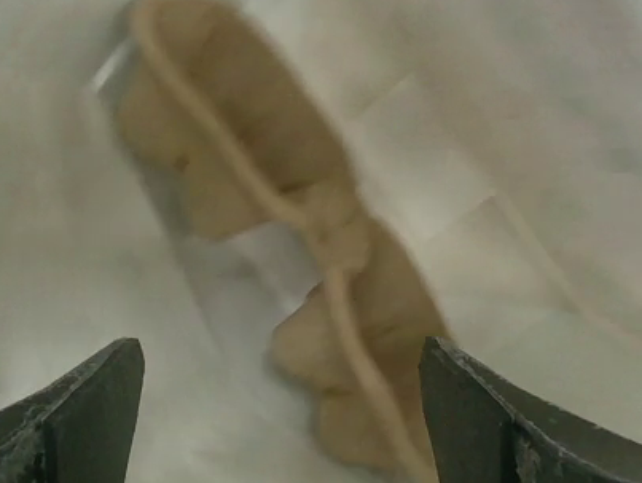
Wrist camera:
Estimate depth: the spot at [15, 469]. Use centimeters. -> 7.9 centimeters
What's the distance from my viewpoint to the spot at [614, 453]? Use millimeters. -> 85 millimeters
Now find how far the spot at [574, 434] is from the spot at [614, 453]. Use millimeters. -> 8 millimeters
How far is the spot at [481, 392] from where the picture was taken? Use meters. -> 0.110 meters
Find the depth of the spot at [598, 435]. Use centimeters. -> 9.3 centimeters
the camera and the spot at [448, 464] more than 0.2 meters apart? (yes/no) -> No
